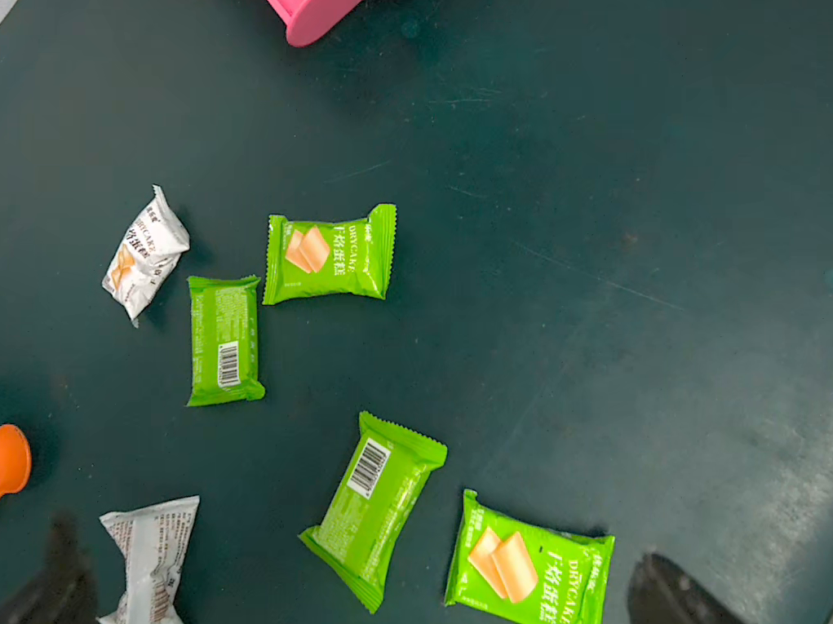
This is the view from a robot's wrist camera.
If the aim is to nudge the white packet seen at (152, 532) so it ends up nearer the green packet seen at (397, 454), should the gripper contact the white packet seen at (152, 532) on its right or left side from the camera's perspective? left
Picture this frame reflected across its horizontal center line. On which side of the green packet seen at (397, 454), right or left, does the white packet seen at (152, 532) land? left
